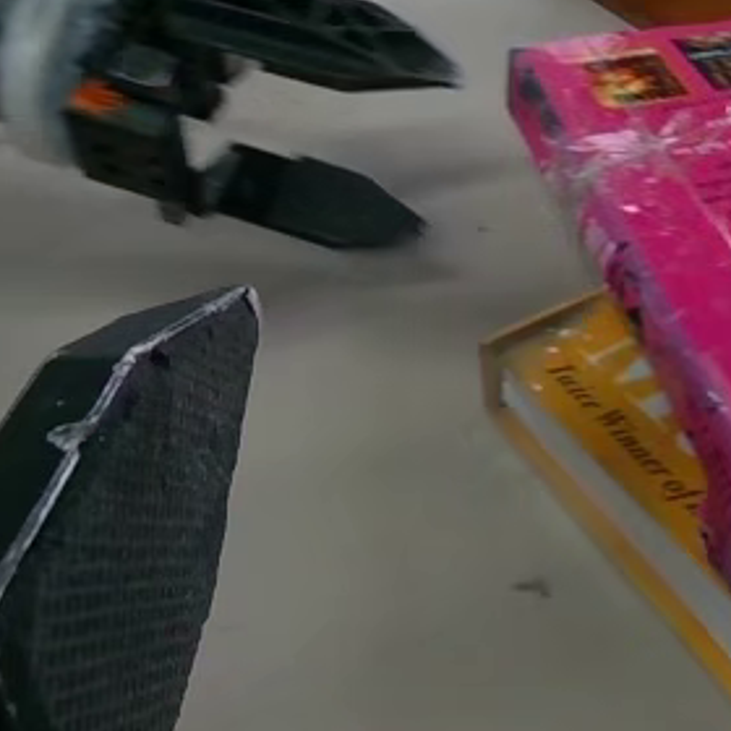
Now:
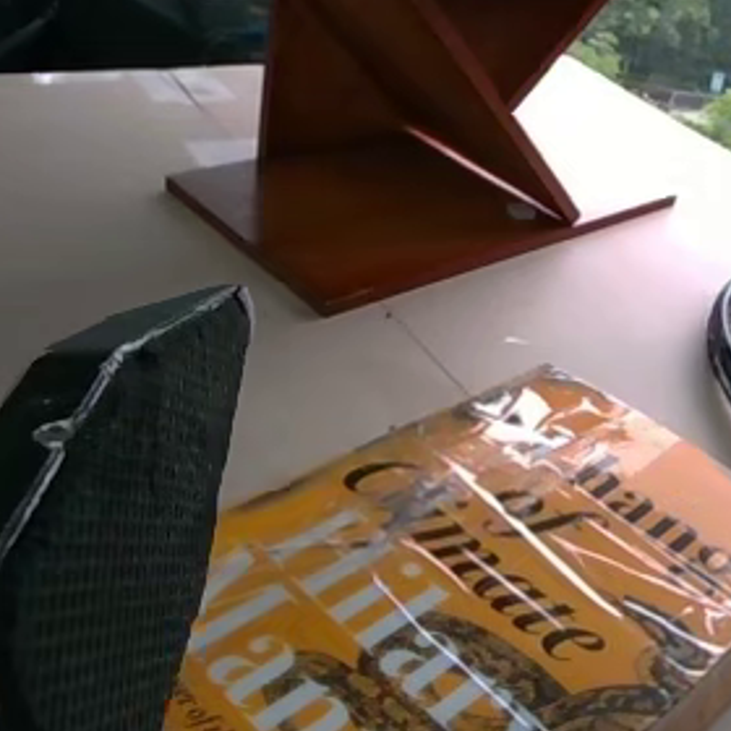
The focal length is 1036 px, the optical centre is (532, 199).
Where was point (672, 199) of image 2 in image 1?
out of view
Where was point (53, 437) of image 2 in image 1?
on the gripper
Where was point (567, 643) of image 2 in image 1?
out of view
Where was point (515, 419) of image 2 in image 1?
out of view
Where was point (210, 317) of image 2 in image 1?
on the gripper
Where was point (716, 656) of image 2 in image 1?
out of view
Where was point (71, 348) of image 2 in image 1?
on the gripper
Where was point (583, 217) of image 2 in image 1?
out of view
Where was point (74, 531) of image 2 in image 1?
on the gripper
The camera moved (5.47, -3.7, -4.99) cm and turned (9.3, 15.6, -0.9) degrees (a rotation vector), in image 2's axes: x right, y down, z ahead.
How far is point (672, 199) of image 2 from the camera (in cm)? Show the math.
In image 1: out of view, so can't triangulate
Depth ≈ 67.3 cm
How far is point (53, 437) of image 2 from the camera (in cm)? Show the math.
In image 1: it moves with the camera, so can't triangulate
Depth ≈ 6.9 cm
